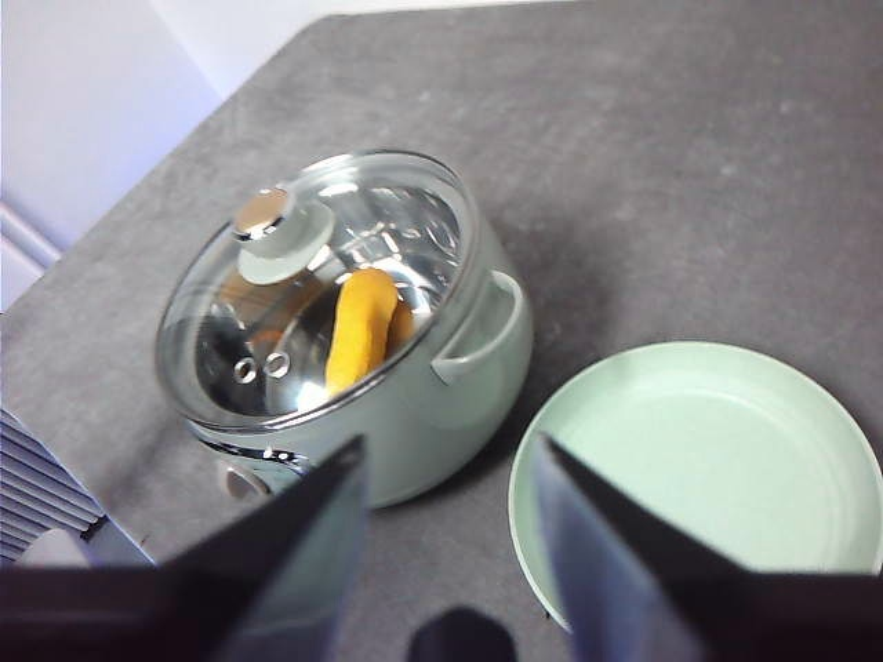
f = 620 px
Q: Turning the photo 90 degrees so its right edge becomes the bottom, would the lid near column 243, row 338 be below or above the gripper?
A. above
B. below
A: A
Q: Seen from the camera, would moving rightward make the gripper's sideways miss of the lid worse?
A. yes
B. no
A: A
